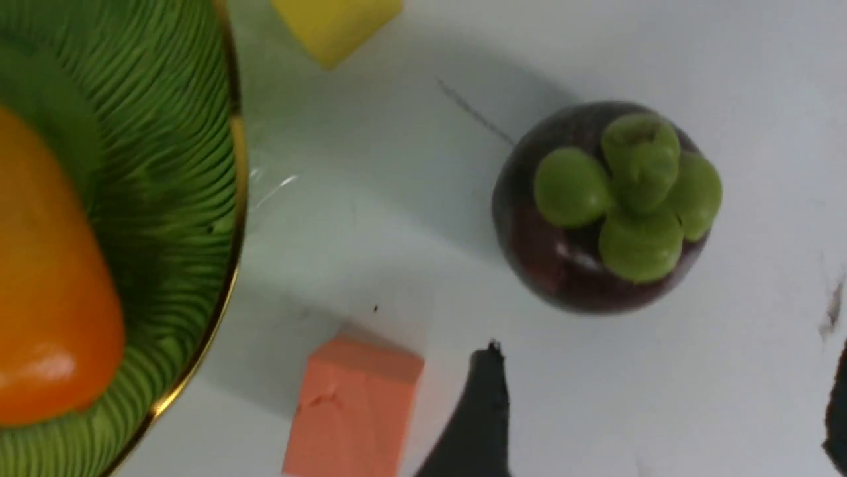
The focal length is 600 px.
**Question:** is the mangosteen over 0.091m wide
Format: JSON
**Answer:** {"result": false}

